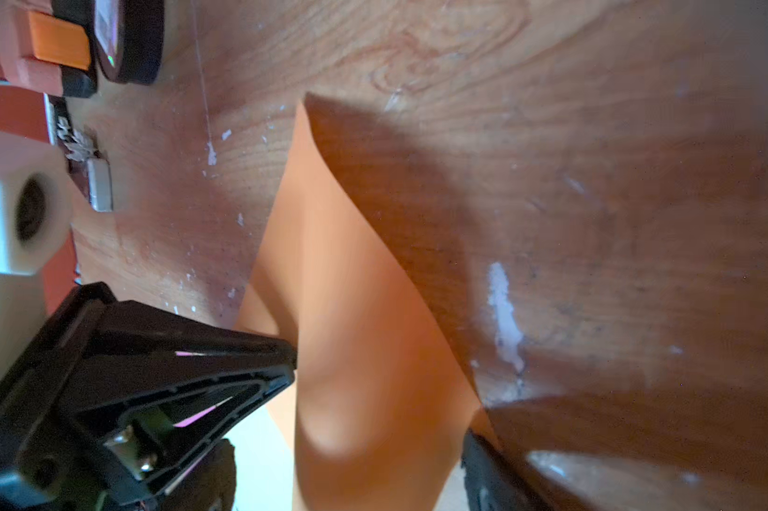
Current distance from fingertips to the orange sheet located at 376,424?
roughly 1.7 cm
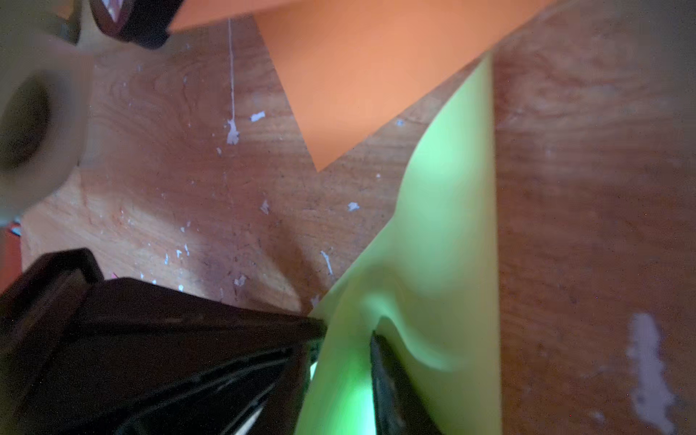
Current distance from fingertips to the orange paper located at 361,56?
roughly 10.8 cm
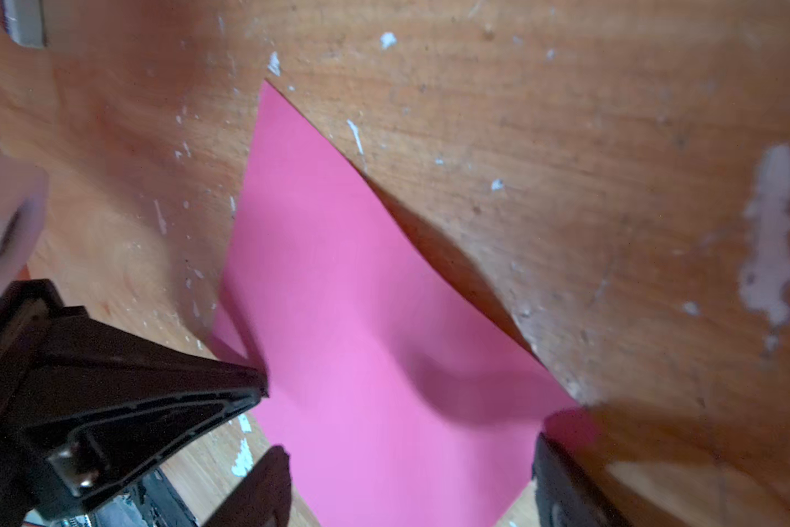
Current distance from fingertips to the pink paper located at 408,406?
roughly 2.8 cm
